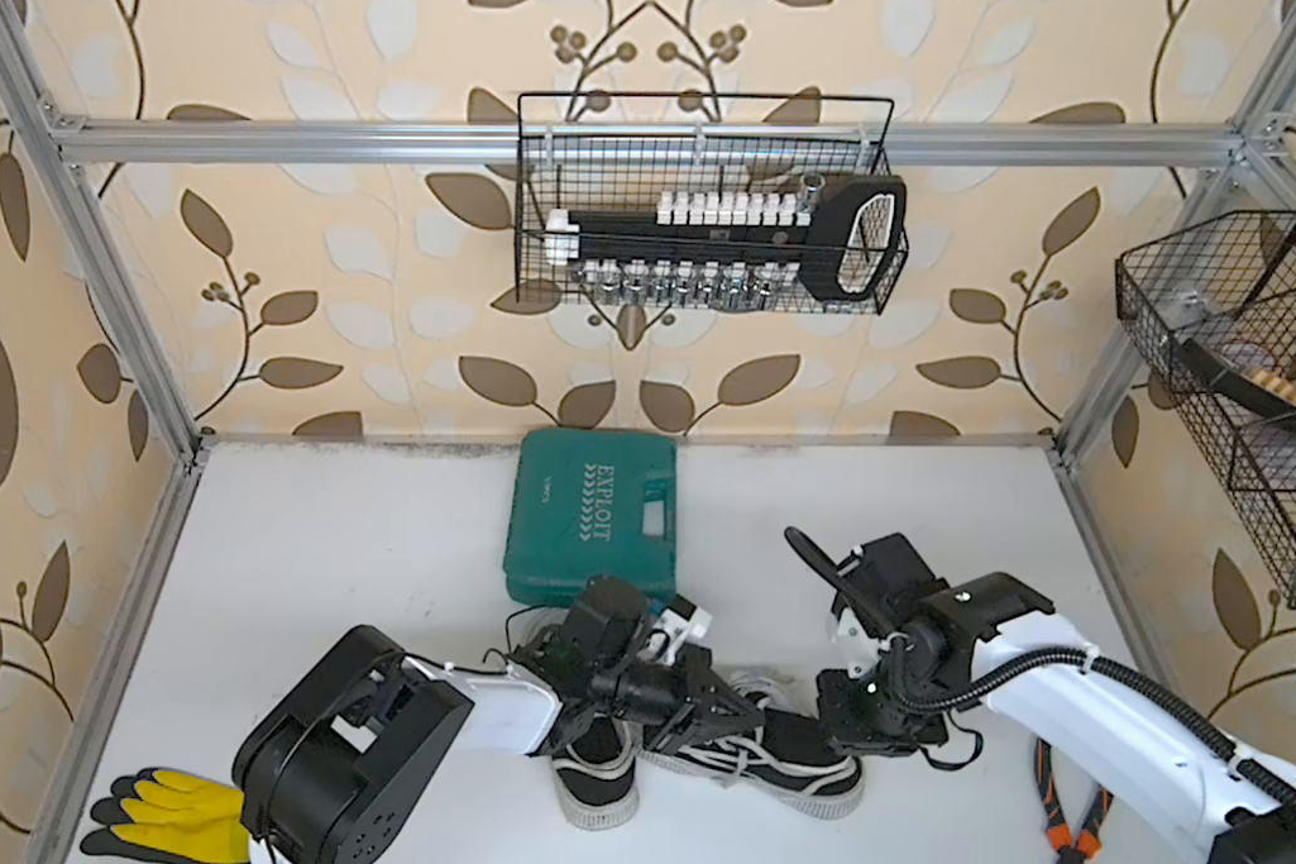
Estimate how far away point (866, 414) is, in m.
1.237
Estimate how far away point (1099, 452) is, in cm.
122.9
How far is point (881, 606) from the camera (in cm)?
70.6
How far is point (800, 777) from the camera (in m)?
0.862
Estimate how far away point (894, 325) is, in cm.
113.1
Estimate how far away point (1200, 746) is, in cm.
49.1
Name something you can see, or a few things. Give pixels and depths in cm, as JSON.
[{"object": "black brush in basket", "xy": [1252, 375], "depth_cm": 76.5}, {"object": "green plastic tool case", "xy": [591, 506], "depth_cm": 109.2}]
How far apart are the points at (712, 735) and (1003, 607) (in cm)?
31.1
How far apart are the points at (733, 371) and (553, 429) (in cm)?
25.0
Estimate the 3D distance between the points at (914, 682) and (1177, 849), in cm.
19.5
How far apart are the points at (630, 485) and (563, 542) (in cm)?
11.6
